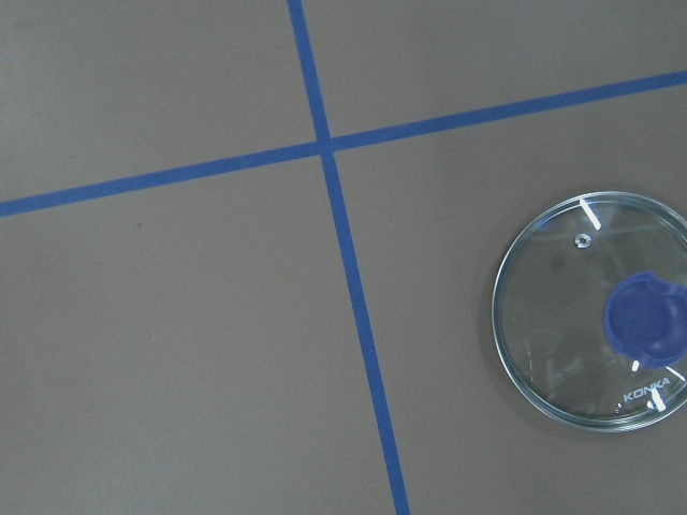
How far from the camera would you say point 325,464 is? No need to be exact. Approximately 359 mm
how far between point 325,464 and point 313,61
No need to be exact. Approximately 290 mm
Is point 659,315 less than 160 mm away from where the picture was taken? No
From this vantage point, how far off is point 341,473? No need to be exact. Approximately 360 mm
Next, the distance between point 163,344 and point 157,426. No need to be exact. Approximately 58 mm
